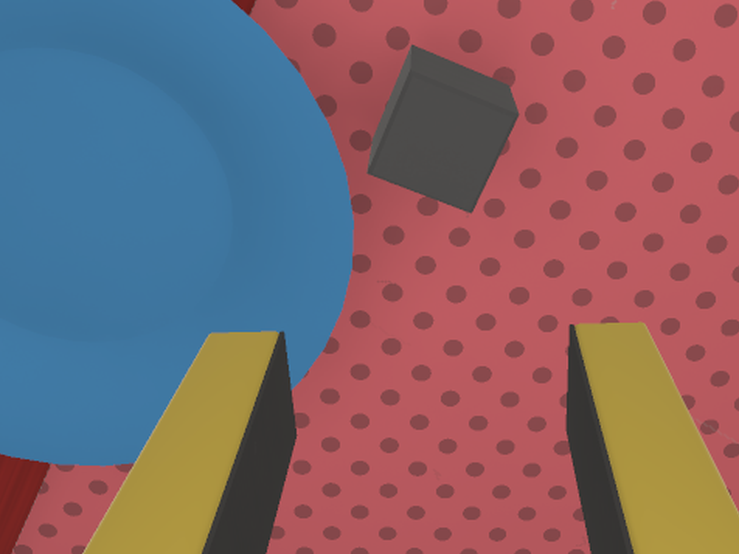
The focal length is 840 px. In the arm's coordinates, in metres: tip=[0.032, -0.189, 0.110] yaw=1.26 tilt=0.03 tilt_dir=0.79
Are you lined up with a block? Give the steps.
Block: at (443, 129)
Going straight down, the gripper lands at: (426, 150)
Gap right in the image ≈ 0.004 m
Gap up in the image ≈ 0.004 m
Image right, in the arm's axes = (cos(yaw), sin(yaw)) = (cos(1.26), sin(1.26)) = (0.306, 0.952)
Image up, in the arm's axes = (-sin(yaw), cos(yaw)) = (-0.952, 0.306)
Move = gap right · image right + gap up · image up = 0.004 · (0.306, 0.952) + 0.004 · (-0.952, 0.306) = (-0.003, 0.005) m
New position = tip + move = (0.032, -0.189) + (-0.003, 0.005) = (0.029, -0.184) m
Distance to move = √((-0.003)² + 0.005²) = 0.006 m
Lined up (within 0.02 m)? 0.006 < 0.02, so yes
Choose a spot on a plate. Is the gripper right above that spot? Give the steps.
Plate: at (50, 180)
Going straight down, the gripper lands at: (426, 150)
Gap right in the image ≈ -0.097 m
Gap up in the image ≈ -0.012 m
Image right, in the arm's axes = (cos(yaw), sin(yaw)) = (cos(1.26), sin(1.26)) = (0.306, 0.952)
Image up, in the arm's axes = (-sin(yaw), cos(yaw)) = (-0.952, 0.306)
Move = gap right · image right + gap up · image up = -0.097 · (0.306, 0.952) + (-0.012) · (-0.952, 0.306) = (-0.018, -0.096) m
New position = tip + move = (0.032, -0.189) + (-0.018, -0.096) = (0.014, -0.285) m
Distance to move = √((-0.018)² + (-0.096)²) = 0.098 m
Lined up (within 0.02 m)? 0.098 ≥ 0.02, so no
